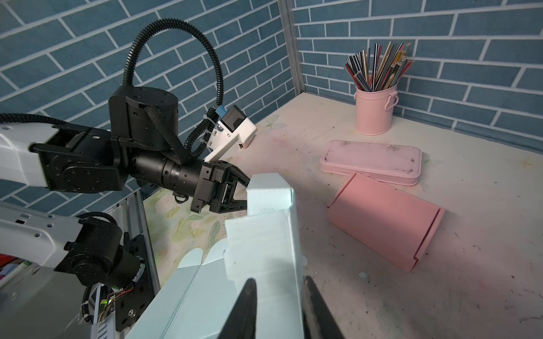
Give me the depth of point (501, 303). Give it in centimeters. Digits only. 24.9
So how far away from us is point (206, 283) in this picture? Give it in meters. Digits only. 0.246
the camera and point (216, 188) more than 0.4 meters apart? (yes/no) no
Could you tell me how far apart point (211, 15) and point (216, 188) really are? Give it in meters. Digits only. 0.565
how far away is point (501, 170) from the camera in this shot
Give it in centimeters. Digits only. 36.6
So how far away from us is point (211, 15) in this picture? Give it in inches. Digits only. 22.6
